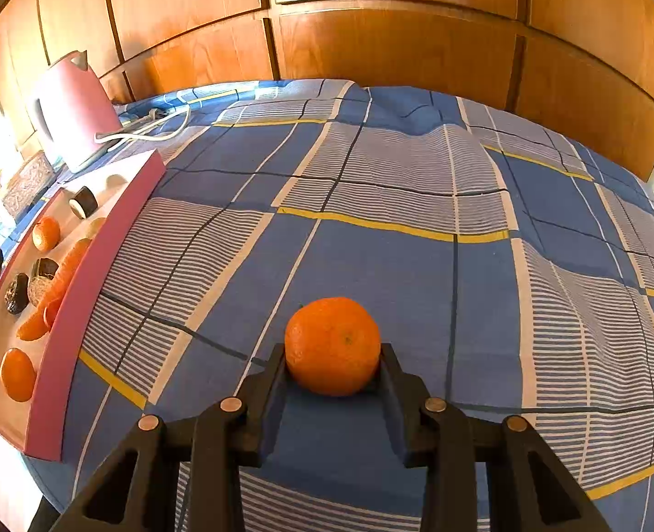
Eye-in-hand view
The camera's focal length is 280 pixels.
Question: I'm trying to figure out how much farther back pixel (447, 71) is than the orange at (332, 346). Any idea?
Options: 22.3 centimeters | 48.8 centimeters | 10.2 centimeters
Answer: 22.3 centimeters

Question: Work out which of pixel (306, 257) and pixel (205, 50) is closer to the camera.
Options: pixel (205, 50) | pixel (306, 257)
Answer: pixel (306, 257)

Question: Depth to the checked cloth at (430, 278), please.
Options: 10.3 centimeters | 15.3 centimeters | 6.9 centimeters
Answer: 15.3 centimeters

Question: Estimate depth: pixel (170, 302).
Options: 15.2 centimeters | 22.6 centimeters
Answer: 15.2 centimeters

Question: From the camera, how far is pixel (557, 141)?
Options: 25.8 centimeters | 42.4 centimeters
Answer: 25.8 centimeters

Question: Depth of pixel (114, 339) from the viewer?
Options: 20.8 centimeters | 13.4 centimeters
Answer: 13.4 centimeters

